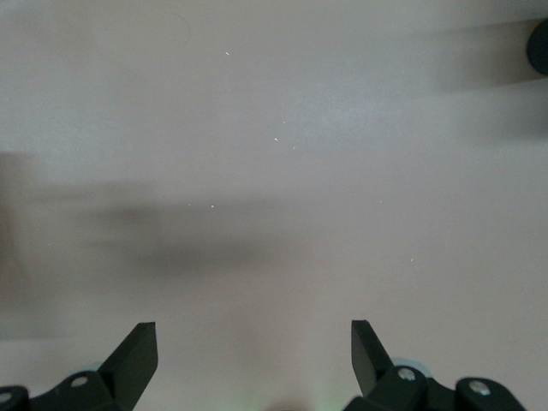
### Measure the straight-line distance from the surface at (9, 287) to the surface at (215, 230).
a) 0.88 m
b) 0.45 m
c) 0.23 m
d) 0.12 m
b) 0.45 m

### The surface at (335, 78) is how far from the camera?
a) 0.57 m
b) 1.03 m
a) 0.57 m

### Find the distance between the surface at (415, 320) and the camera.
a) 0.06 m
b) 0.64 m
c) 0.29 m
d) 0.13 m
b) 0.64 m

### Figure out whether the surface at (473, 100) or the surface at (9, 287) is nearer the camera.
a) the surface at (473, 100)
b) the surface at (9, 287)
a) the surface at (473, 100)

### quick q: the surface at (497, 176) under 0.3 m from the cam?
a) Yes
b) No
b) No

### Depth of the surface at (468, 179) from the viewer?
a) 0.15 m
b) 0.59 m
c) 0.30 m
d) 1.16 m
b) 0.59 m

